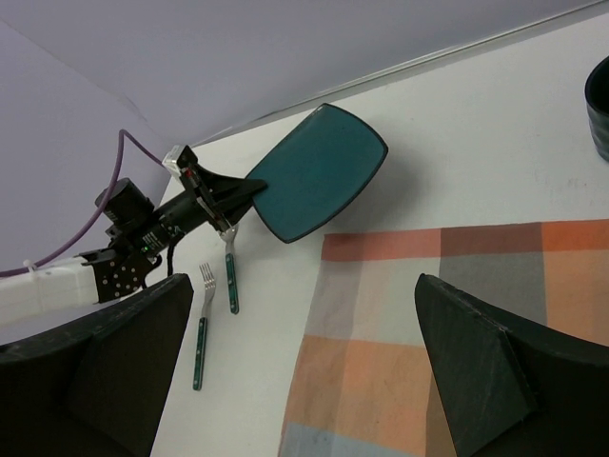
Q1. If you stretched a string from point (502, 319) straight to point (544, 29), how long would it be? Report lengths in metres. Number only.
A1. 0.574

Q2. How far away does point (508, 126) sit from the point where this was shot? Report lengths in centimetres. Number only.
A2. 45.9

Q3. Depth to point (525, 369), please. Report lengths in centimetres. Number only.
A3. 7.3

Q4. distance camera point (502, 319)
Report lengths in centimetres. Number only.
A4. 9.3

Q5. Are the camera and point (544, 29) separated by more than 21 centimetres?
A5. yes

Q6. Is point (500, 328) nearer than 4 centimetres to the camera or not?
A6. no

